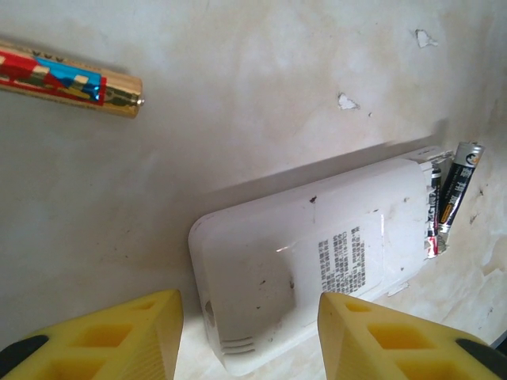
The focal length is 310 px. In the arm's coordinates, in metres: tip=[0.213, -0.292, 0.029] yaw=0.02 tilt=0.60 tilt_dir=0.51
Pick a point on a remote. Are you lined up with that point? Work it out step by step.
Remote: pixel (317, 261)
Where the gripper would land if it went straight down: (250, 306)
Offset right in the picture ≈ 0.023 m
Offset up in the picture ≈ 0.011 m
Picture right, in the arm's axes = (cos(yaw), sin(yaw)) = (cos(0.02), sin(0.02)) = (1.000, 0.020)
Picture up, in the arm's axes = (-sin(yaw), cos(yaw)) = (-0.020, 1.000)
Move = offset right * picture right + offset up * picture up = 0.023 * (1.000, 0.020) + 0.011 * (-0.020, 1.000) = (0.023, 0.011) m
Target = tip + move = (0.213, -0.292) + (0.023, 0.011) = (0.236, -0.281) m
Length of the move = sqrt(0.023^2 + 0.011^2) = 0.025 m
Lined up (within 0.02 m)? 0.025 >= 0.02, so no
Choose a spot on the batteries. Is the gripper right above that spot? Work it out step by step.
Batteries: pixel (453, 190)
Where the gripper would land if it went straight down: (250, 306)
Offset right in the picture ≈ 0.100 m
Offset up in the picture ≈ 0.028 m
Picture right, in the arm's axes = (cos(yaw), sin(yaw)) = (cos(0.02), sin(0.02)) = (1.000, 0.020)
Picture up, in the arm's axes = (-sin(yaw), cos(yaw)) = (-0.020, 1.000)
Move = offset right * picture right + offset up * picture up = 0.100 * (1.000, 0.020) + 0.028 * (-0.020, 1.000) = (0.099, 0.030) m
Target = tip + move = (0.213, -0.292) + (0.099, 0.030) = (0.312, -0.262) m
Length of the move = sqrt(0.099^2 + 0.030^2) = 0.103 m
Lined up (within 0.02 m)? 0.103 >= 0.02, so no
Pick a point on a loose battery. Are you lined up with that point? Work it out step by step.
Loose battery: pixel (75, 79)
Where the gripper would land if it went straight down: (250, 306)
Offset right in the picture ≈ -0.042 m
Offset up in the picture ≈ 0.063 m
Picture right, in the arm's axes = (cos(yaw), sin(yaw)) = (cos(0.02), sin(0.02)) = (1.000, 0.020)
Picture up, in the arm's axes = (-sin(yaw), cos(yaw)) = (-0.020, 1.000)
Move = offset right * picture right + offset up * picture up = -0.042 * (1.000, 0.020) + 0.063 * (-0.020, 1.000) = (-0.043, 0.062) m
Target = tip + move = (0.213, -0.292) + (-0.043, 0.062) = (0.170, -0.230) m
Length of the move = sqrt((-0.043)^2 + 0.062^2) = 0.075 m
Lined up (within 0.02 m)? 0.075 >= 0.02, so no
